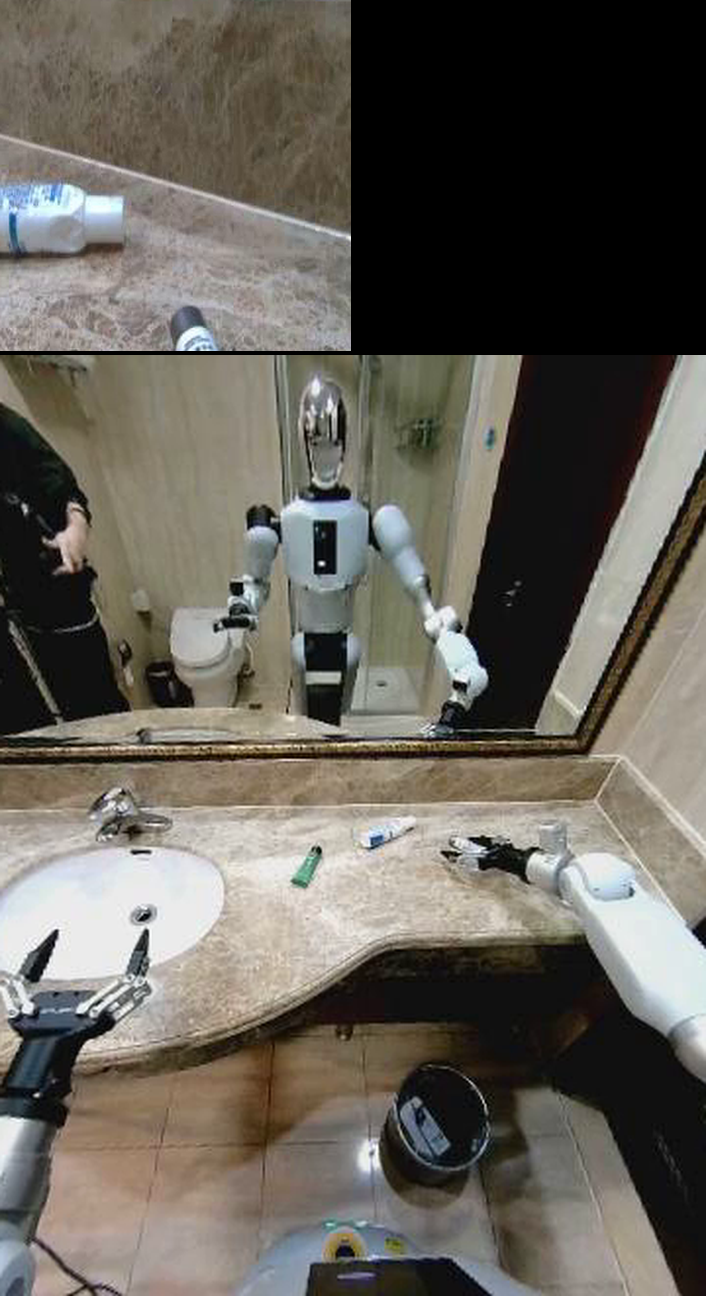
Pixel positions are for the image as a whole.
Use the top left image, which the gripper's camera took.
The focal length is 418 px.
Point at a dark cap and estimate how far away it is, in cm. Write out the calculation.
Position in the image: (188, 320)
Edge pixels: (170, 332), (200, 312)
Size in the image = √((200 − 170)² + (332 − 312)²) = 36 px
True size ≈ 1.9 cm
Depth = focal length × true size / size in the image = 418 × 1.9 / 36 = 22.1 cm
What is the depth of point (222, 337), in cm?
24.8
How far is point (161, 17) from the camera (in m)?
0.325
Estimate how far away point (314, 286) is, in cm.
27.1
